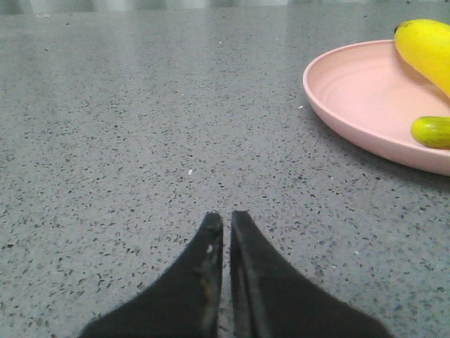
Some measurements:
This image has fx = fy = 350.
sideways and vertical correction to aim the gripper at the pink plate at (363, 91), in inches?
Answer: 4.7 inches right, 0.7 inches up
Compute the distance along the gripper's forward axis from the finger tips to the pink plate at (363, 91). Give it in inches.
Answer: roughly 7.7 inches
